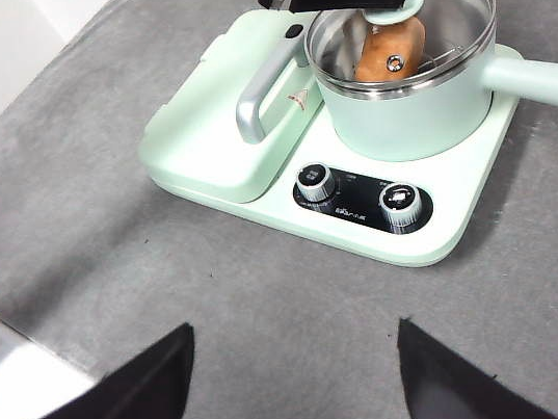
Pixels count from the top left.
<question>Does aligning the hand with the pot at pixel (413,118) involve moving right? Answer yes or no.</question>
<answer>yes</answer>
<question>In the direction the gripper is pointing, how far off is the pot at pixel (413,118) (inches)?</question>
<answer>about 11.2 in</answer>
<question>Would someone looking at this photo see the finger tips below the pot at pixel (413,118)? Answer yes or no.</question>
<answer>yes</answer>
